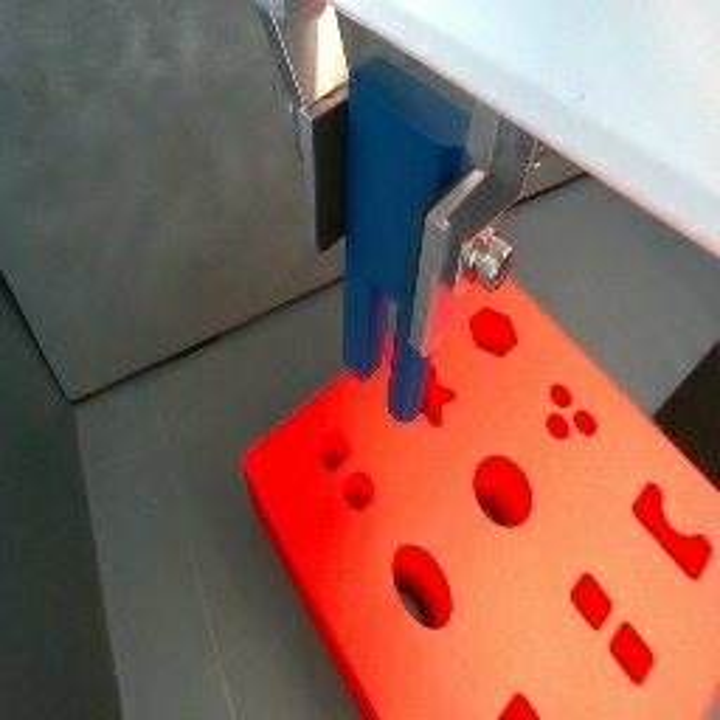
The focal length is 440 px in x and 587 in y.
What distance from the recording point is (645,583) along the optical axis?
0.244 m

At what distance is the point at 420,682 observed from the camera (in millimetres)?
215

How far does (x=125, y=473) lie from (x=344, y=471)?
161 mm

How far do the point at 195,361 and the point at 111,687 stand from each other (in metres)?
0.177

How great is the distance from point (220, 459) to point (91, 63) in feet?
0.746

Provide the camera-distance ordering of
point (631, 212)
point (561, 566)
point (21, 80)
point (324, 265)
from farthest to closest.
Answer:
1. point (631, 212)
2. point (324, 265)
3. point (21, 80)
4. point (561, 566)

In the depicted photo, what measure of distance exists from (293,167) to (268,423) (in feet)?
0.535

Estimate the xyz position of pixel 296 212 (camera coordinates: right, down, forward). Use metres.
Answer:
(-0.047, -0.096, 0.376)

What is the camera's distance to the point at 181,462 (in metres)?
0.314

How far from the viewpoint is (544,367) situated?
1.019ft

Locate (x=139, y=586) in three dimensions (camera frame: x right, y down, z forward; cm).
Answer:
(-13.3, 10.5, 27.4)

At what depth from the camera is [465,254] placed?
0.107m

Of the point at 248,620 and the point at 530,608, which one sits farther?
the point at 248,620

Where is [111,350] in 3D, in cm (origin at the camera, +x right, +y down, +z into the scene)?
(-18.3, -0.7, 33.2)

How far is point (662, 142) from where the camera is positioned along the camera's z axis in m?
0.061

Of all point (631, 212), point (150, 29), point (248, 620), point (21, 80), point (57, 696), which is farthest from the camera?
point (631, 212)

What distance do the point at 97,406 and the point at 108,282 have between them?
71 mm

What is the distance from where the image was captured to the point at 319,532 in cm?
24.7

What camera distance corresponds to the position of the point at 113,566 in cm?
27.8

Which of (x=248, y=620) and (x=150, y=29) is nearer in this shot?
(x=248, y=620)

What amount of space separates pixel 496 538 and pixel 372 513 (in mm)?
71

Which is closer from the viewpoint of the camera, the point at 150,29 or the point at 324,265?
the point at 150,29

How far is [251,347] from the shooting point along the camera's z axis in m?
0.365
